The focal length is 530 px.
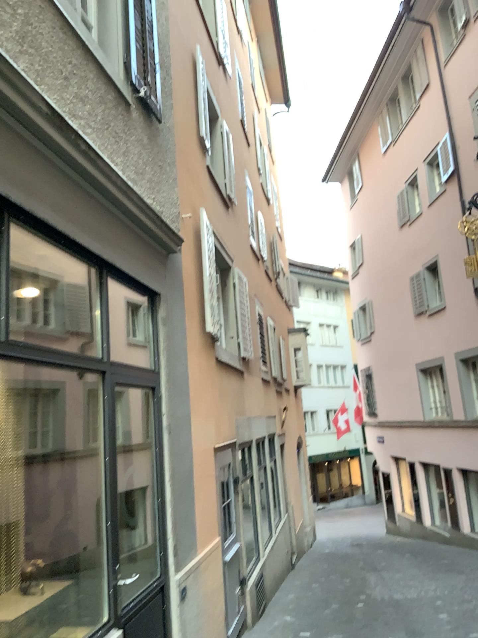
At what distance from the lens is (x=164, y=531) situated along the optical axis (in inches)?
169

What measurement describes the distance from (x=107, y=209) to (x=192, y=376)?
1801 mm

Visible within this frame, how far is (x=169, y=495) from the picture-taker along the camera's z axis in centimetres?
432

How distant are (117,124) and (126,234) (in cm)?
81

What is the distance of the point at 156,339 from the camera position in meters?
4.61

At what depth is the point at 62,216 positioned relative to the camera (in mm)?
3014

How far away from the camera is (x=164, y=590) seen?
4.07m

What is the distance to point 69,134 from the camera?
291 cm

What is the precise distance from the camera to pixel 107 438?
3299 millimetres

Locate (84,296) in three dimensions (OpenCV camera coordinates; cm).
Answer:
(-98, -13, 336)

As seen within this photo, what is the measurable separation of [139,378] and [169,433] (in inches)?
32.5

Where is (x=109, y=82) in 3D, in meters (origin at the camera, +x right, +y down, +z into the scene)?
(-0.95, -1.71, 3.89)

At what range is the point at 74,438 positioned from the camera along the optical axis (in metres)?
4.78

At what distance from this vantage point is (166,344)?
4.72 metres

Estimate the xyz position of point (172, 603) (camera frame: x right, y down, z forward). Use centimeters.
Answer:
(-52, 217, 405)

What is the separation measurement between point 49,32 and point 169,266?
2120mm
